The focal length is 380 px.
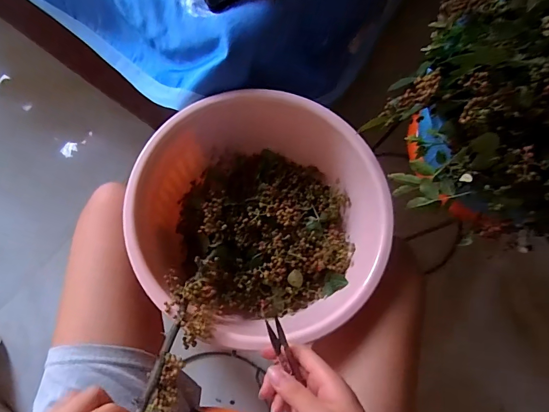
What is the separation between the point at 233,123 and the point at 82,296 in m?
0.327

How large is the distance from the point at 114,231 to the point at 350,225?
0.328m

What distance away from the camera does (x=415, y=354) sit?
48.8 centimetres

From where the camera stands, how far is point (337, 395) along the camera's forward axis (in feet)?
1.071

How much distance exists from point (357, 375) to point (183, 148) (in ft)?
1.222

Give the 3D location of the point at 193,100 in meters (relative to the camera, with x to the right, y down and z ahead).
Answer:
(-0.110, -0.142, 0.510)

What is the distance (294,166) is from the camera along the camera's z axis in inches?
23.53

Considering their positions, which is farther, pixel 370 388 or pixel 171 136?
pixel 171 136

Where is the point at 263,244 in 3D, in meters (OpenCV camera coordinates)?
(-0.016, 0.054, 0.532)

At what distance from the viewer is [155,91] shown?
1.918ft

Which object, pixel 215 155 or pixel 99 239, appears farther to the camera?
pixel 215 155

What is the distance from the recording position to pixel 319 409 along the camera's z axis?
31.0 centimetres

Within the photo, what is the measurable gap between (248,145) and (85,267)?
30.1 centimetres

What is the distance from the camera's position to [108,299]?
465 millimetres

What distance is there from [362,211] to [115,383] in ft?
1.223

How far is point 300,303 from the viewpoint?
53.8 cm

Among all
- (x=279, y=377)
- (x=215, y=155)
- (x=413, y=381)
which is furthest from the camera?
(x=215, y=155)

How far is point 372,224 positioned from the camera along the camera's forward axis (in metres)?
0.506

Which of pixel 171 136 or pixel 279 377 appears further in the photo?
pixel 171 136

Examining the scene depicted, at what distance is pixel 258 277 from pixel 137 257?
169 mm

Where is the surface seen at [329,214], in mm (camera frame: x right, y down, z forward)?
(79, 12, 564)

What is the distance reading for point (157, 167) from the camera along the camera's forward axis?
19.61 inches

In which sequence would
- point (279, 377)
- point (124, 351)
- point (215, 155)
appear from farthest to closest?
point (215, 155), point (124, 351), point (279, 377)
